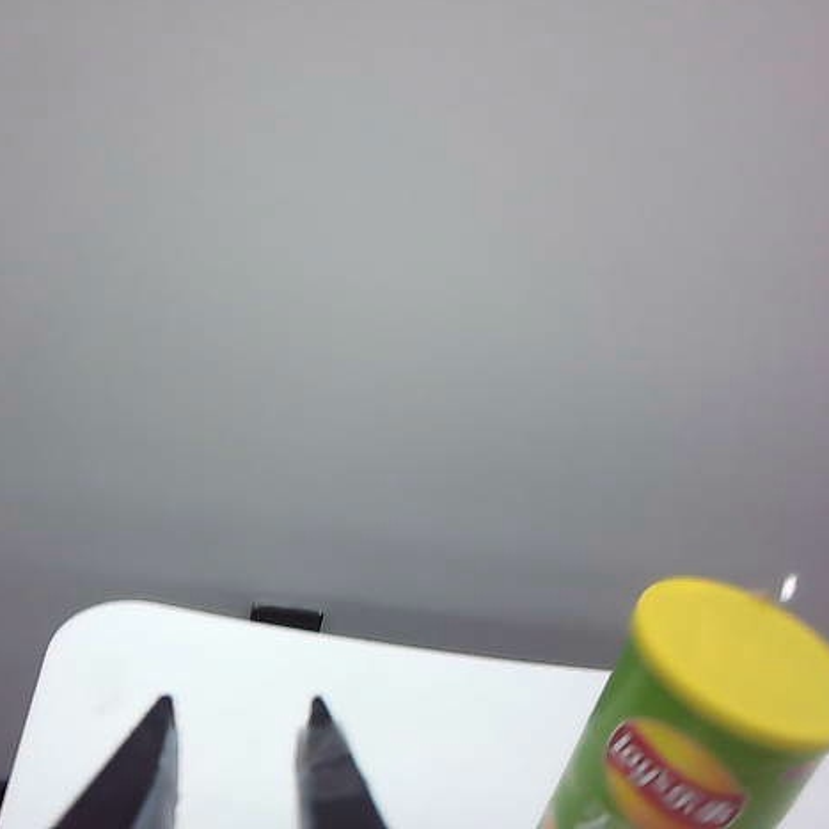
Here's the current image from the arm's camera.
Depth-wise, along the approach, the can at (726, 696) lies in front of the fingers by 11 cm.
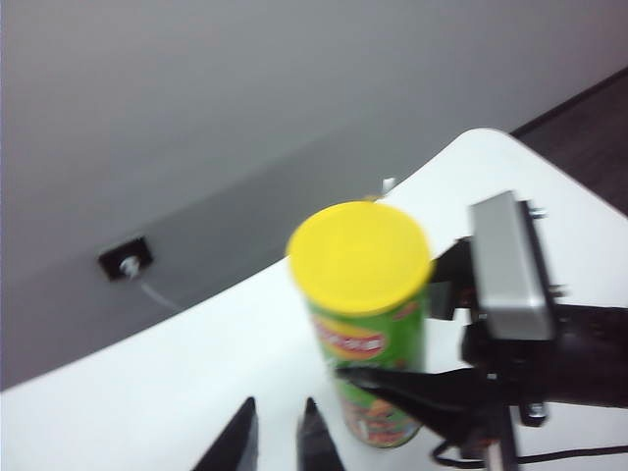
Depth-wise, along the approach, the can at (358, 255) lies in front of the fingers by 12 cm.
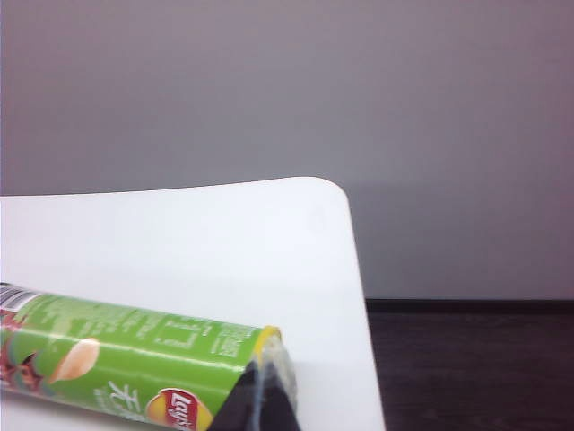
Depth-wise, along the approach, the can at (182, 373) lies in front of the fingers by 9 cm.
